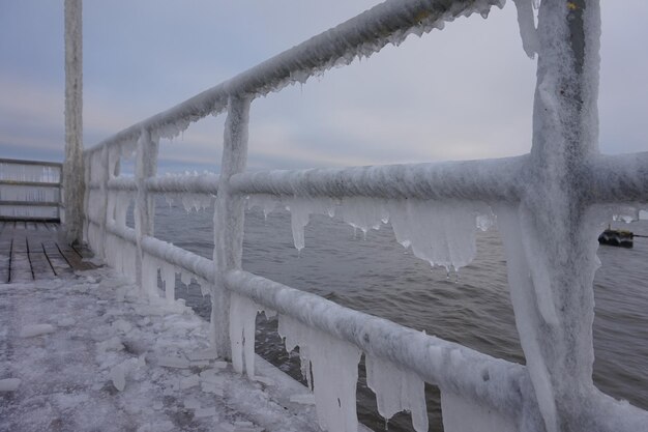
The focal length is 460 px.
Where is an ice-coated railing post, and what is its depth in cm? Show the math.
Location: (228, 219)
Endpoints: (219, 353), (238, 96)
Size in the image = sqrt((238 - 219)**2 + (353 - 96)**2) = 258 px
True size ~ 102.0 cm
Depth = focal length * true size / size in the image = 460 * 102.0 / 258 = 181.9 cm
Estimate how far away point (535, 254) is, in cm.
81.7
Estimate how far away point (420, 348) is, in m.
1.02
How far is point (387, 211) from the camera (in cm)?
110.9
